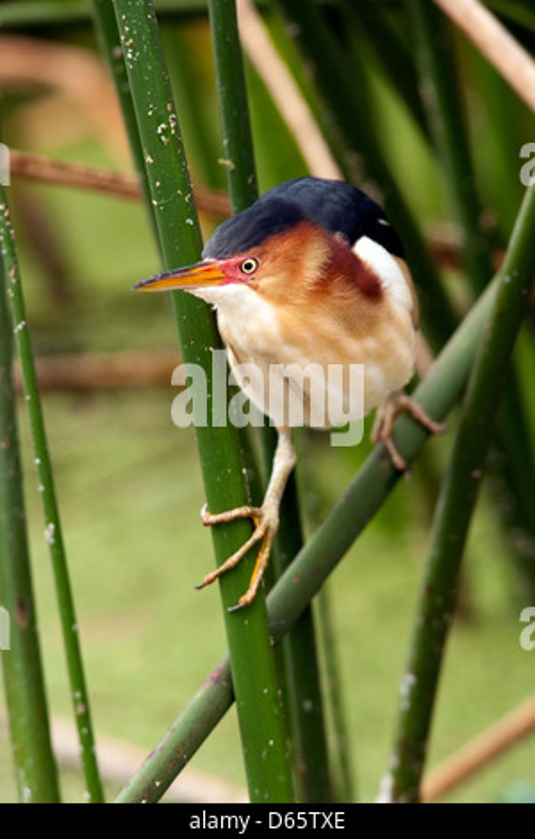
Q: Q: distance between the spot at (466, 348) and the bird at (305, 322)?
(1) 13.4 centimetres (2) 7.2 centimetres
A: (1) 13.4 centimetres
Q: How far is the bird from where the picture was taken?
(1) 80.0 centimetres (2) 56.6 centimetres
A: (1) 80.0 centimetres
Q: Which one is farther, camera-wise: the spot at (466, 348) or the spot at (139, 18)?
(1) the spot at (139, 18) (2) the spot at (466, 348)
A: (2) the spot at (466, 348)
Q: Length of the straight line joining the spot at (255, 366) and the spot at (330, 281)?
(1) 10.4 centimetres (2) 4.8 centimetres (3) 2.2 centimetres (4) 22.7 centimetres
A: (2) 4.8 centimetres
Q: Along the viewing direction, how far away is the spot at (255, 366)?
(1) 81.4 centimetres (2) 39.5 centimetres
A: (1) 81.4 centimetres
